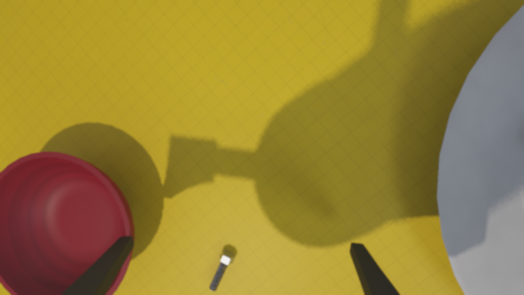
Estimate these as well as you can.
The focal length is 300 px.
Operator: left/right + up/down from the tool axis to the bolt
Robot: 0.013 m left, then 0.029 m down
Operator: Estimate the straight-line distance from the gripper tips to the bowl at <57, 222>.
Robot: 0.127 m
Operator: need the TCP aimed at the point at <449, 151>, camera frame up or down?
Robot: Up
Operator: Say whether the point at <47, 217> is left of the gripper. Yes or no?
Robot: Yes
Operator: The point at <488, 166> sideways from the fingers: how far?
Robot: 0.121 m right
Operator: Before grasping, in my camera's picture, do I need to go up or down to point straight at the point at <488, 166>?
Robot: Up
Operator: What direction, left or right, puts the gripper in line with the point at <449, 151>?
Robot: Right
